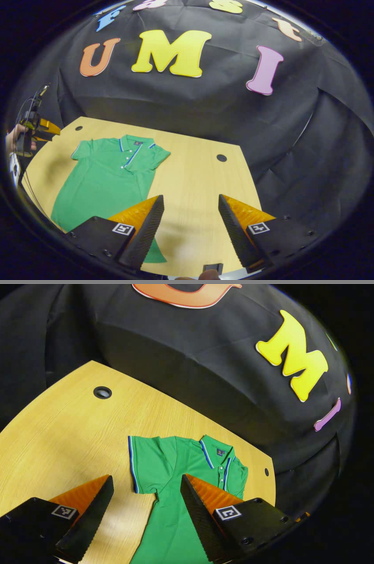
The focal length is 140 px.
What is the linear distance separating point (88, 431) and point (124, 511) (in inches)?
7.71

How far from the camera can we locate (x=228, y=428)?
594 millimetres

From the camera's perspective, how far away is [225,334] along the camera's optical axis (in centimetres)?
30.7

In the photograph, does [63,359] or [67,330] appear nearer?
[67,330]

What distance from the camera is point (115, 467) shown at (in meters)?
0.228

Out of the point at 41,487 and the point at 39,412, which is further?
the point at 39,412

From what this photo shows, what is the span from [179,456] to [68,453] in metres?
0.250

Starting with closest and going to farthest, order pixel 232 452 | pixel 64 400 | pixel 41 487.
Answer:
pixel 41 487, pixel 64 400, pixel 232 452

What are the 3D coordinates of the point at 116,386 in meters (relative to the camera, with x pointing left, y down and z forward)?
(0.205, -0.129, 0.365)

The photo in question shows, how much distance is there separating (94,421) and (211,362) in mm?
362

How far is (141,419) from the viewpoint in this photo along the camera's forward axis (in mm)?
345

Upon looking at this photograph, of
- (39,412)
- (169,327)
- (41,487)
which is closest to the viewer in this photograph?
(41,487)

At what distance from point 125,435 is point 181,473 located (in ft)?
0.539

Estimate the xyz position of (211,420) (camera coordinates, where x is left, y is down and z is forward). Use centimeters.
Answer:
(-9.6, -1.4, 54.9)

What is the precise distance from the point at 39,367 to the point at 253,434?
968mm

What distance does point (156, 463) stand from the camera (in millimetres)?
290

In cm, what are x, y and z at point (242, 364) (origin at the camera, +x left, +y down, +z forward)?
(-18.1, -19.7, 36.7)

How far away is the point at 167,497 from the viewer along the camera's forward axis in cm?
25.1

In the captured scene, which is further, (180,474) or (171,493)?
(180,474)

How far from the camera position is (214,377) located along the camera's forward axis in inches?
16.11

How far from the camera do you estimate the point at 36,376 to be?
274 mm

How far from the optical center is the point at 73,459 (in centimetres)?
18.2

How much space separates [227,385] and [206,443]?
218mm
